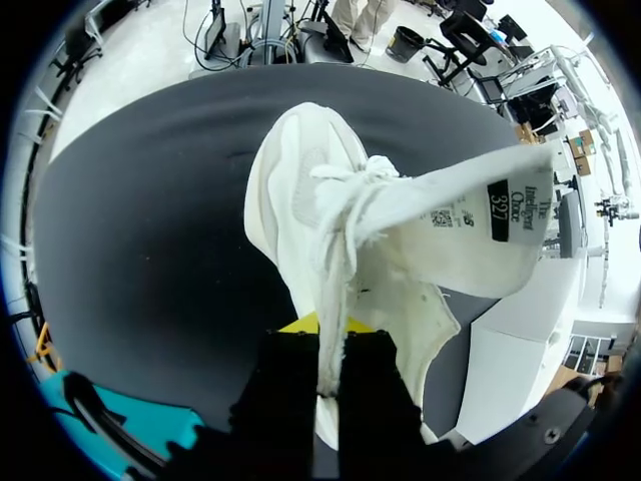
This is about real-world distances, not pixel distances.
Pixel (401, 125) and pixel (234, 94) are 21.2 centimetres apart.
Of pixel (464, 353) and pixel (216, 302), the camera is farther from pixel (464, 353).
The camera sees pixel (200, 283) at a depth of 17.3 centimetres.
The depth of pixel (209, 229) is 17.8 centimetres.
